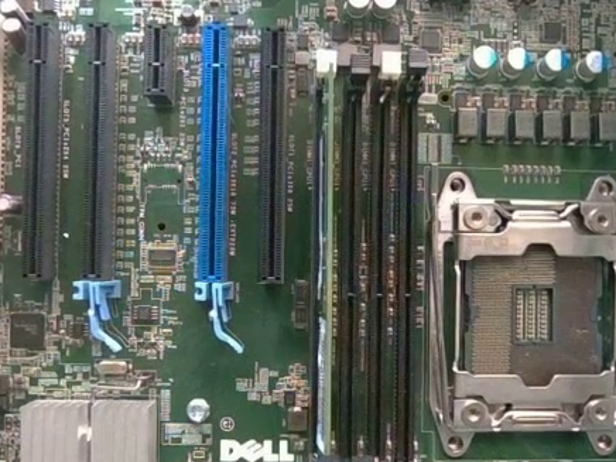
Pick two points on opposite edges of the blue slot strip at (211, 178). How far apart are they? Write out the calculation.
Real span ≈ 11.1 cm
Edges: (205, 24), (219, 339)
Span in the image = √((219 − 205)² + (339 − 24)²) = 315 px
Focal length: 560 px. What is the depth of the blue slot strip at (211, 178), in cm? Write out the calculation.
Depth = focal length × real span / span in the image = 560 × 11.1 / 315 = 19.7 cm
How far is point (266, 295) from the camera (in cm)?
20.4
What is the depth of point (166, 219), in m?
0.203
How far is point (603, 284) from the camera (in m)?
0.207
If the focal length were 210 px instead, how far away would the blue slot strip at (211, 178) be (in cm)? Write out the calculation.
Depth = focal length × real span / span in the image = 210 × 11.1 / 315 = 7.4 cm
